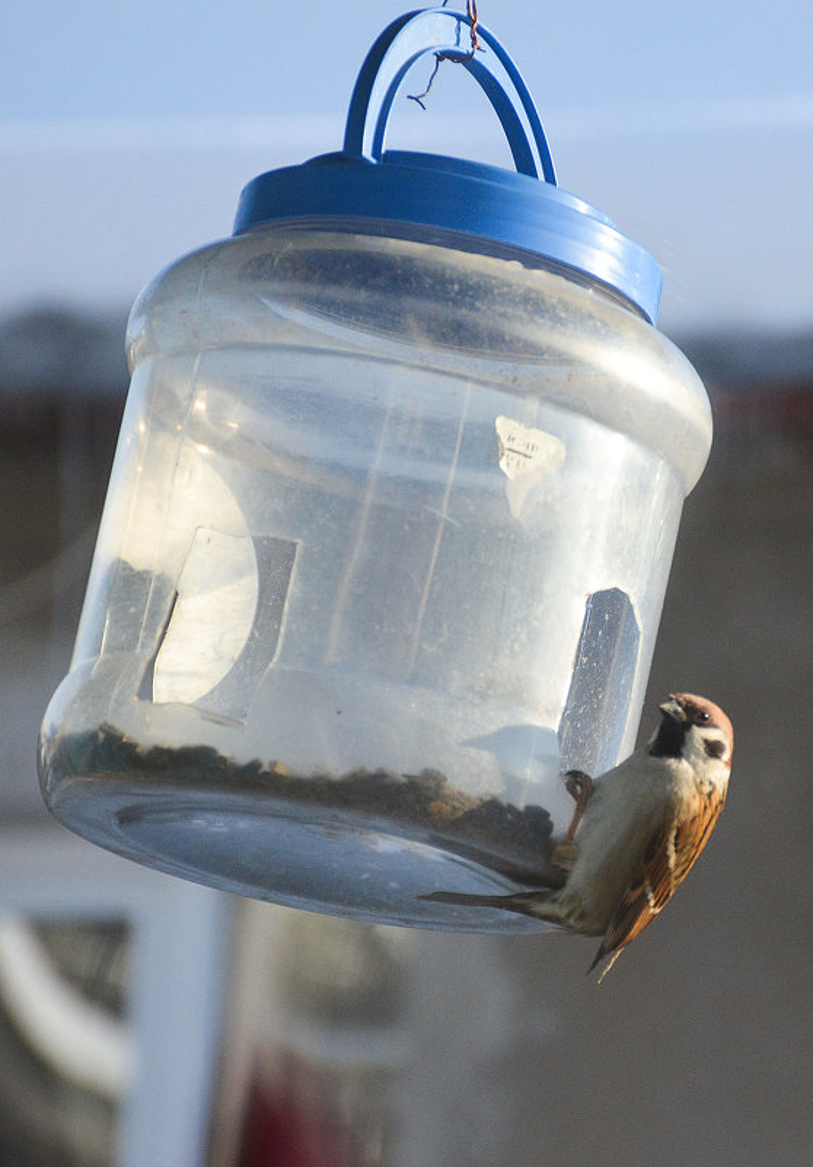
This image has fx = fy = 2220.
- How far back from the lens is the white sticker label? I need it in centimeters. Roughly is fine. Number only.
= 79
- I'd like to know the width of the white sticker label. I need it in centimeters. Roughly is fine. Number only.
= 2
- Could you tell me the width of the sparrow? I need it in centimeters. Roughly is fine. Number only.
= 5
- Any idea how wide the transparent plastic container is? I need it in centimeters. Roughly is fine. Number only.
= 20
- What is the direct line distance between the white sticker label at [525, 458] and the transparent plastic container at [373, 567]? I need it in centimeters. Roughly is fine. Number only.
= 7
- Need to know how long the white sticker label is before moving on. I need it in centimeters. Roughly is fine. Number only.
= 3
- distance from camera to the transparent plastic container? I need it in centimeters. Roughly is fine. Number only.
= 76
